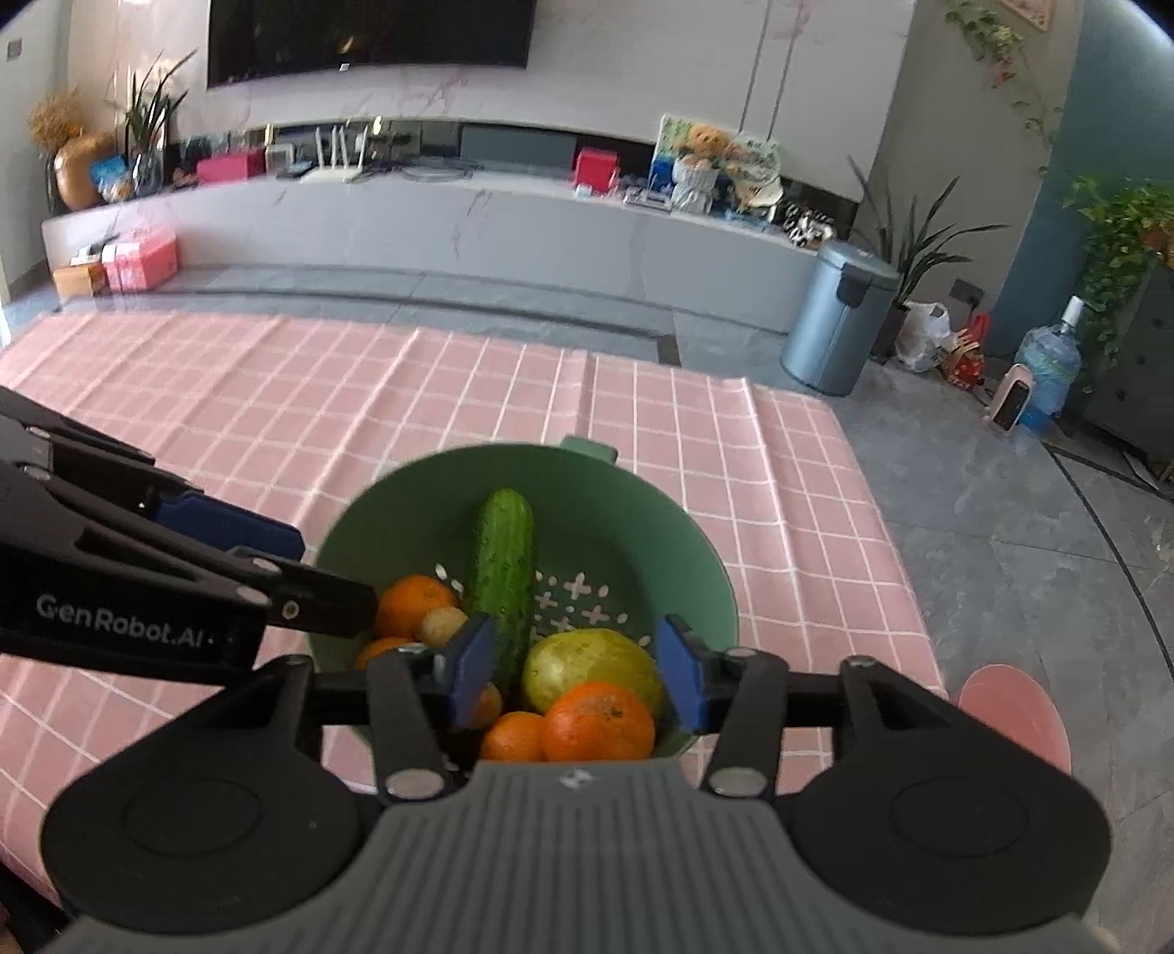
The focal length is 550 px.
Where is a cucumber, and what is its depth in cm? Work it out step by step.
Position in the image: (503, 571)
Edge pixels: (470, 588), (532, 596)
Size in pixels = sqrt((532 - 470)**2 + (596 - 588)**2) = 63 px
Actual size ~ 3.1 cm
Depth = focal length * actual size / size in pixels = 550 * 3.1 / 63 = 27.1 cm
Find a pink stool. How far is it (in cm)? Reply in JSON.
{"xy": [1000, 697], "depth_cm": 48.7}
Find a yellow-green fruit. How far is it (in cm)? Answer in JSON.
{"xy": [577, 657], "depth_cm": 22.7}
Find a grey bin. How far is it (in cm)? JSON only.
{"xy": [853, 286], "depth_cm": 118.0}
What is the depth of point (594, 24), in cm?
119.7
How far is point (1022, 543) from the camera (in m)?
1.07
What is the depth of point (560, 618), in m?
0.31
